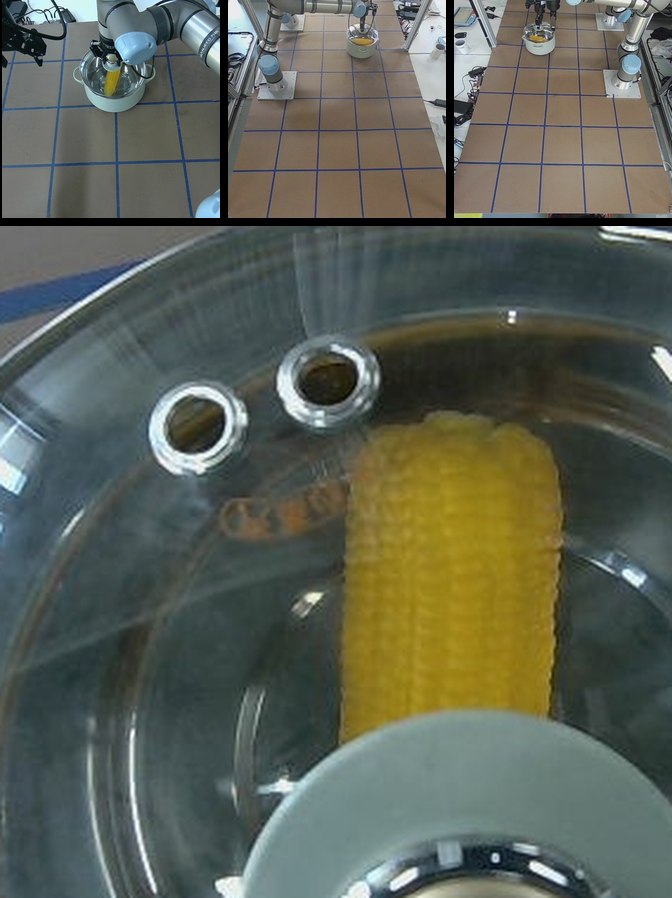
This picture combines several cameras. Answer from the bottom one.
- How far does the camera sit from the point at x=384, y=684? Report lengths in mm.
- 242 millimeters
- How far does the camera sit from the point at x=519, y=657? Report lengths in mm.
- 238 millimeters
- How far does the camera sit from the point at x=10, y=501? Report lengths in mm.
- 213 millimeters
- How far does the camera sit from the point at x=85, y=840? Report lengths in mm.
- 250 millimeters
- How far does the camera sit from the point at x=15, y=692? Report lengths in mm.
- 230 millimeters
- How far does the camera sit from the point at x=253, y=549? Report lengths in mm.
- 259 millimeters
